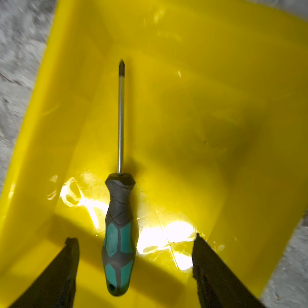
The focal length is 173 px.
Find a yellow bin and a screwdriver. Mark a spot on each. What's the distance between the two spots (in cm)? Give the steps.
Yellow bin: at (245, 106), depth ~ 16.2 cm
Screwdriver: at (118, 240), depth ~ 14.5 cm
Gap across the image ~ 16.0 cm
Depth gap = 16.2 - 14.5 = 1.7 cm
Straight-line distance = sqrt(gap across the image**2 + depth gap**2) = sqrt(16.0**2 + 1.7**2) = 16.1 cm
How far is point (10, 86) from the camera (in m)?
0.203
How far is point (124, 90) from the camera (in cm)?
17.1
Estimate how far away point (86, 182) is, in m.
0.188
